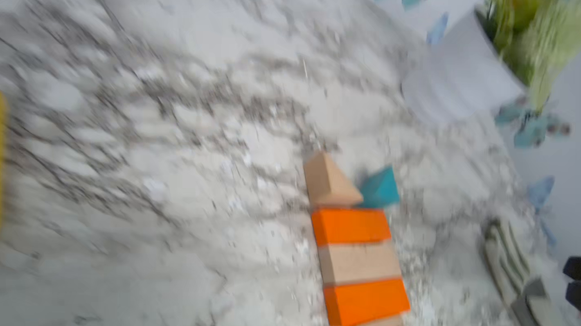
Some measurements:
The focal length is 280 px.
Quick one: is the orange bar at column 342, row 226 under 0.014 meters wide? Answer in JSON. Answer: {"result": false}
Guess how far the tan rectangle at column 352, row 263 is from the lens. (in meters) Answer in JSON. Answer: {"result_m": 0.228}
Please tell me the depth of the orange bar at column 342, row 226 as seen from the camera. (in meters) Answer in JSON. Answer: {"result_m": 0.237}
